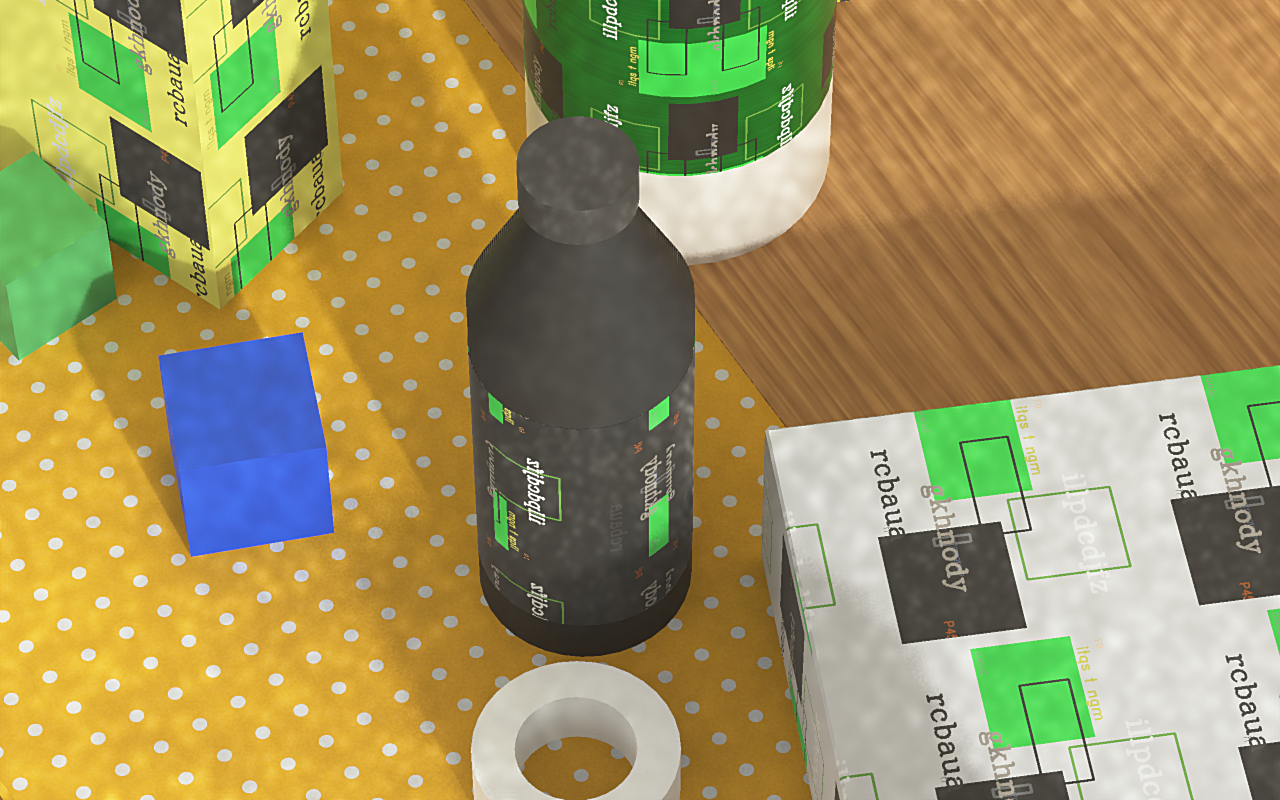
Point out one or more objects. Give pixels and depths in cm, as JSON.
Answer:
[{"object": "bottle", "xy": [582, 401], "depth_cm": 119.1}]

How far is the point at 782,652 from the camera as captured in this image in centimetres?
127.9

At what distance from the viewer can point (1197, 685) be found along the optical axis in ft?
3.956

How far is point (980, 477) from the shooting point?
1.245m

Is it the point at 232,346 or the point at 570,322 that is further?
the point at 232,346

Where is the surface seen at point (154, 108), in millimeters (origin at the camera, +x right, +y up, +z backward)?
(-132, 79, -1298)

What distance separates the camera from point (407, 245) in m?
1.368

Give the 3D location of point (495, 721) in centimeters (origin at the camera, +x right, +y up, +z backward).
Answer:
(-3.8, -8.4, -124.7)

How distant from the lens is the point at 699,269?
1.361m

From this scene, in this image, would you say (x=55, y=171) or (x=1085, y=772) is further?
(x=55, y=171)

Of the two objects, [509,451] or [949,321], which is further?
[949,321]

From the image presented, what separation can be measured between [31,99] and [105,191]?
0.033m

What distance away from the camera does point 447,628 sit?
128.8 centimetres

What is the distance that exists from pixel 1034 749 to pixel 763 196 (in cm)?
22.1

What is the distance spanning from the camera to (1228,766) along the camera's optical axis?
1191 mm

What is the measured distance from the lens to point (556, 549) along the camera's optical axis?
1243mm

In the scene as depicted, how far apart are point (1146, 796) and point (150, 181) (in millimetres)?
338

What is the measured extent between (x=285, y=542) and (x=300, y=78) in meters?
0.129
